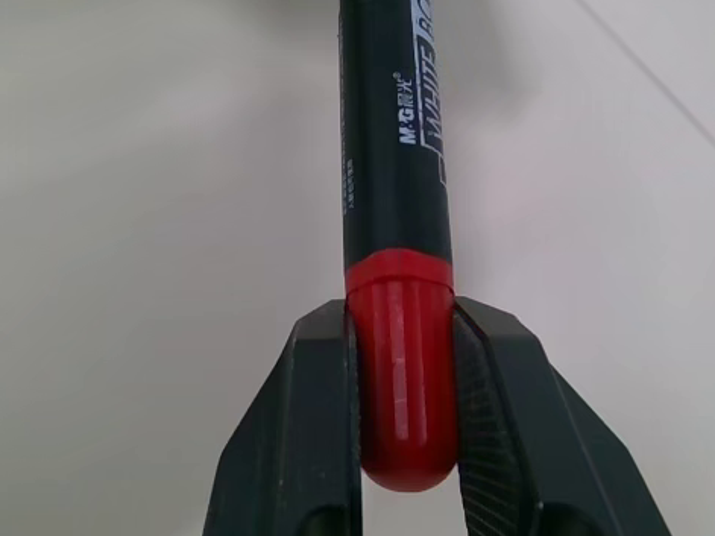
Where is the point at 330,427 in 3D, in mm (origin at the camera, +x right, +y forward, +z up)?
(-3, 65, -17)

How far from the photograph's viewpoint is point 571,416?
67 mm

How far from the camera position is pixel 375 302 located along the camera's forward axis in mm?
89

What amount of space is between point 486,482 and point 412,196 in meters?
0.045

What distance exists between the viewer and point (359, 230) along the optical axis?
0.096 m

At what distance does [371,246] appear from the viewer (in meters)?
0.093

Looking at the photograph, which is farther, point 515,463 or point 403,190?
point 403,190

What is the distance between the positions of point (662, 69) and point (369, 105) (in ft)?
0.659

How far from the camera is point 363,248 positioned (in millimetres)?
94

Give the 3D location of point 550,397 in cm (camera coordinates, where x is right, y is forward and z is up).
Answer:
(2.2, 6.9, -1.5)

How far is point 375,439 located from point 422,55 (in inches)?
2.63

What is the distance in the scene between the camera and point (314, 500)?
0.059 m

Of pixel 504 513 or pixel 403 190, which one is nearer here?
pixel 504 513

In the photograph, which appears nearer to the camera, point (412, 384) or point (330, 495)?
point (330, 495)

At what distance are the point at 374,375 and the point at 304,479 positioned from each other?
0.084 ft

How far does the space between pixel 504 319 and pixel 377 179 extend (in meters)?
0.031

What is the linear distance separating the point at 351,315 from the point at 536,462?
3.6 cm

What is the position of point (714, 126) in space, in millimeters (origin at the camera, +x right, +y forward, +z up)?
(145, 245, 58)

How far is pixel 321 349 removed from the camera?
0.247 feet

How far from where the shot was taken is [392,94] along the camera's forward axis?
102 mm

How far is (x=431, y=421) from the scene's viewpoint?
0.081m
